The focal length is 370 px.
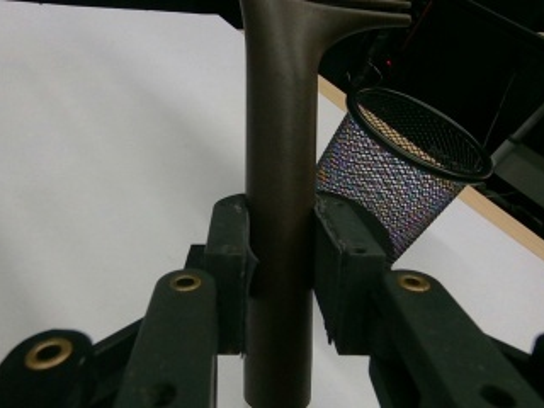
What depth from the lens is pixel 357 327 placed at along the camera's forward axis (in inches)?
2.81

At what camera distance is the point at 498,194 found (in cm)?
172.4

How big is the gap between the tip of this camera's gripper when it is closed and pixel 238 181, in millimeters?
172

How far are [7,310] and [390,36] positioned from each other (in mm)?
1992

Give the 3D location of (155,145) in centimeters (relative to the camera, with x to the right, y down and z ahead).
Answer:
(-8.8, -4.4, 27.4)

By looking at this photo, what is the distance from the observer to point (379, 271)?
0.226ft

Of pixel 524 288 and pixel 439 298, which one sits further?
pixel 524 288

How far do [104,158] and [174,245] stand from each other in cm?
8.4

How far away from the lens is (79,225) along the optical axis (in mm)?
202

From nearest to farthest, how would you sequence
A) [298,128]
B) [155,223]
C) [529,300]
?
[298,128]
[155,223]
[529,300]

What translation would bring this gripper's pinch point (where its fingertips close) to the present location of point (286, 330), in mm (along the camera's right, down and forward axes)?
(2, 22, -30)

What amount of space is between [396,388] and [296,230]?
1.33 inches

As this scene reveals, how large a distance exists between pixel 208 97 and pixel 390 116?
0.594 ft

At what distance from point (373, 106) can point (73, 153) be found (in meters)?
0.20

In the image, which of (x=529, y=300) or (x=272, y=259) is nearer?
(x=272, y=259)

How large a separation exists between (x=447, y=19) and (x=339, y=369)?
182.3 centimetres

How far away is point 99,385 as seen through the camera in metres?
0.06

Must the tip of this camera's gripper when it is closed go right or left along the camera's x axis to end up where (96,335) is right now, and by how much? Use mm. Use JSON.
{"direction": "left", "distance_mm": 82}

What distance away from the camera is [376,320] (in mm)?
69

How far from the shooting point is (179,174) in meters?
0.26

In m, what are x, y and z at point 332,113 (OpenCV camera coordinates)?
(0.068, -0.104, 0.429)

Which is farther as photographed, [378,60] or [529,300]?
[378,60]

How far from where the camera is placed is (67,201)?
0.688ft

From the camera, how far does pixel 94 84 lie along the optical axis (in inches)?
11.91

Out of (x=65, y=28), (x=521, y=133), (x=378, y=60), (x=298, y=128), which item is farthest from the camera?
(x=378, y=60)

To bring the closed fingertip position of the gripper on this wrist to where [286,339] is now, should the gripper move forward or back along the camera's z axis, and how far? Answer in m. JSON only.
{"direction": "back", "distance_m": 0.030}

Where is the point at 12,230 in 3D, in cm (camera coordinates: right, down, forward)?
(-13.6, 1.4, 18.4)
